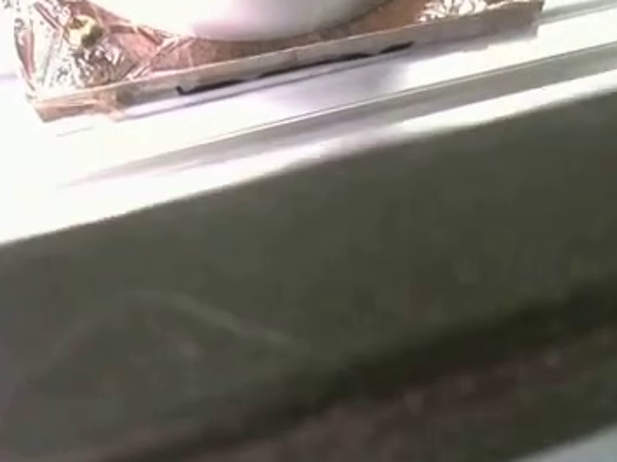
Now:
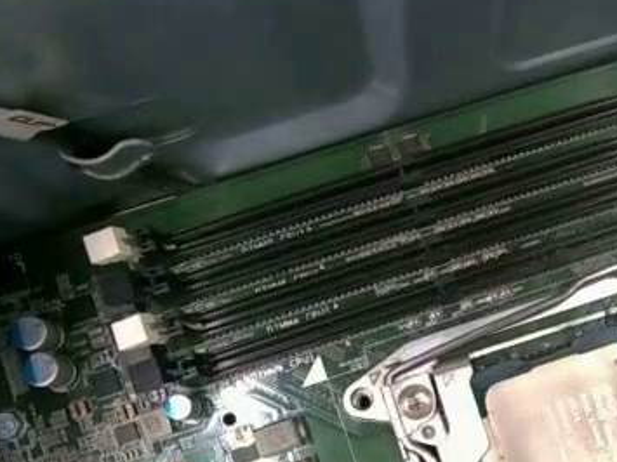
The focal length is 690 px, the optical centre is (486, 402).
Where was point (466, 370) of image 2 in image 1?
out of view
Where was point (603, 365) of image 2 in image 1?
out of view
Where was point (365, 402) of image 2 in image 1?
out of view
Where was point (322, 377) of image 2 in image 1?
out of view
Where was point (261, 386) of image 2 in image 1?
out of view
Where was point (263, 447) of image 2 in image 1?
out of view
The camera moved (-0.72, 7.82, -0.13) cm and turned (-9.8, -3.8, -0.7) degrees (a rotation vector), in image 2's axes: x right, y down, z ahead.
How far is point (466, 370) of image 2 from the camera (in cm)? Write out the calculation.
Match in image 1: out of view, so can't triangulate
Depth by eye ≈ 16.9 cm
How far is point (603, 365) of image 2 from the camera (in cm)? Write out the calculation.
Match in image 1: out of view, so can't triangulate
Depth by eye ≈ 16.9 cm
